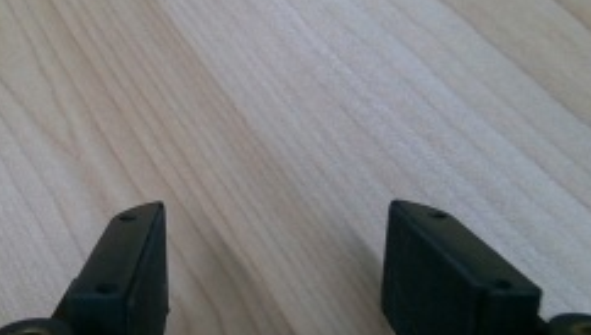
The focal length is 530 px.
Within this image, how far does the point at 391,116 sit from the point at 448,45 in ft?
0.076

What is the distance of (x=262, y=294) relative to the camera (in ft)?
0.367

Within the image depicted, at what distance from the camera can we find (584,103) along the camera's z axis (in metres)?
0.129

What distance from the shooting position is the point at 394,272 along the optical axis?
9.4cm

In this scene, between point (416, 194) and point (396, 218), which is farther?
point (416, 194)

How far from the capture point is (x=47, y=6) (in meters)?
0.135

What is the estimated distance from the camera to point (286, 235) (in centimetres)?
11.6

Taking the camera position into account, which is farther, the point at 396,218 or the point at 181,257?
the point at 181,257

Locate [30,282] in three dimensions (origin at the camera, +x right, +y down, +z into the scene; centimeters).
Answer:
(-5.9, 2.6, 11.1)

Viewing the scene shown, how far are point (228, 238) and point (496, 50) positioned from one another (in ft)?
0.253

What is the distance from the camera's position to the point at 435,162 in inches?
4.85

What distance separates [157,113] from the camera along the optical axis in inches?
4.93

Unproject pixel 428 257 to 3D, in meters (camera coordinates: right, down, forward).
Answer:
(0.019, 0.013, 0.080)

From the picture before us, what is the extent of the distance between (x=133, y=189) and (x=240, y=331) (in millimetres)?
40

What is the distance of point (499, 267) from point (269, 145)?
63 millimetres

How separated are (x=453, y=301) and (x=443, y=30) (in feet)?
0.263

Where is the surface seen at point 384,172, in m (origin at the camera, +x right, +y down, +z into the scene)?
(0.019, 0.001, 0.122)

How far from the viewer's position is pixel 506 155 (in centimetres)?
12.4

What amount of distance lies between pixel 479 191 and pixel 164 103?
74 millimetres

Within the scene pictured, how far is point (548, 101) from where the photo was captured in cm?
12.9

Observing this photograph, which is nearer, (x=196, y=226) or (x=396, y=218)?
(x=396, y=218)
